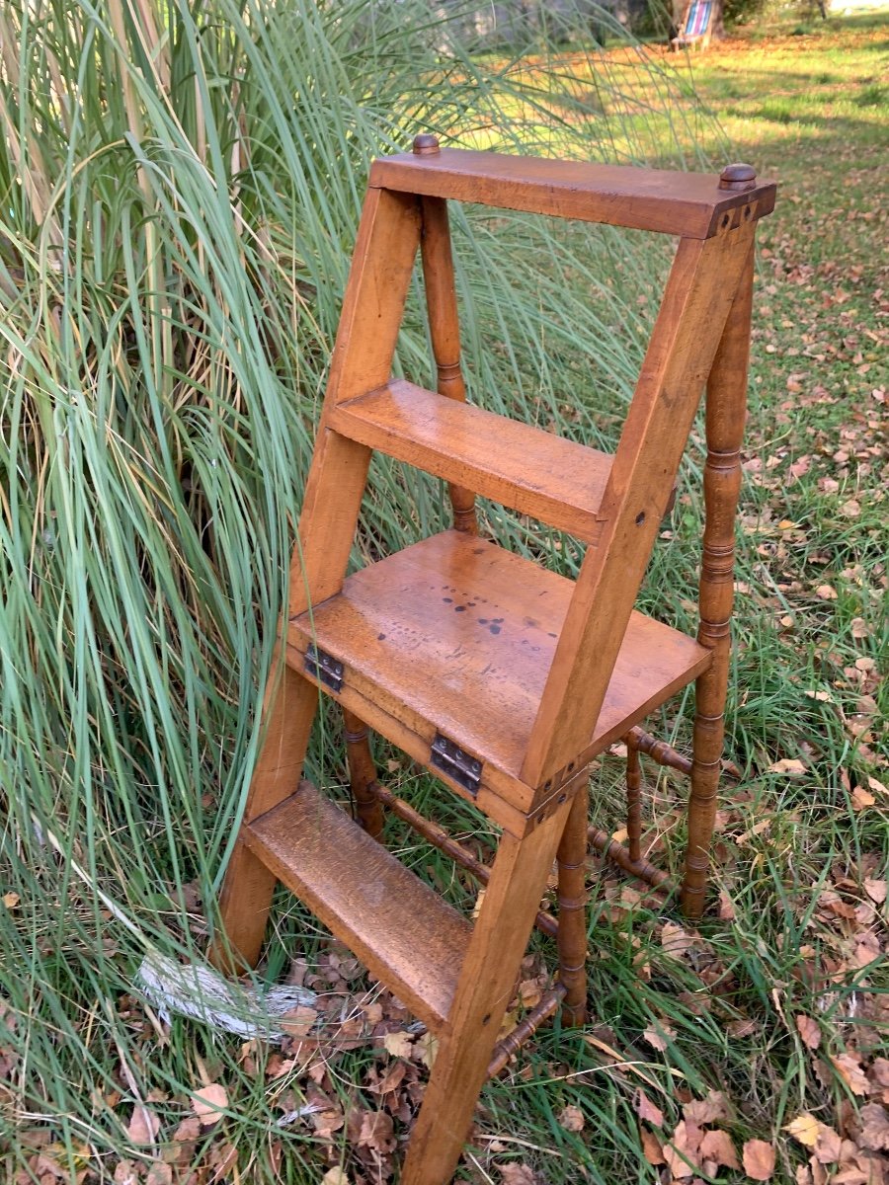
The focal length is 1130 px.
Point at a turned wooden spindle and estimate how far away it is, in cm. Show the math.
Location: (717, 574)
Edge pixels: (693, 911), (741, 171)
Apparent size = √((741 − 693)² + (911 − 171)²) = 742 px
Real size ≈ 82.5 cm
Depth = focal length × real size / apparent size = 1130 × 82.5 / 742 = 125.6 cm
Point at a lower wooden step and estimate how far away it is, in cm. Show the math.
Location: (365, 900)
Edge pixels: (275, 807), (452, 996)
Apparent size = √((452 − 275)² + (996 − 807)²) = 259 px
Real size ≈ 30.4 cm
Depth = focal length × real size / apparent size = 1130 × 30.4 / 259 = 132.6 cm
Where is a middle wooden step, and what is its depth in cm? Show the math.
Location: (482, 452)
Edge pixels: (340, 403), (601, 498)
Apparent size = √((601 − 340)² + (498 − 403)²) = 278 px
Real size ≈ 27.4 cm
Depth = focal length × real size / apparent size = 1130 × 27.4 / 278 = 111.4 cm
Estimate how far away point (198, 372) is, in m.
1.586
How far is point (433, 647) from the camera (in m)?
1.250
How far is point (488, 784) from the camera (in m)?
1.128
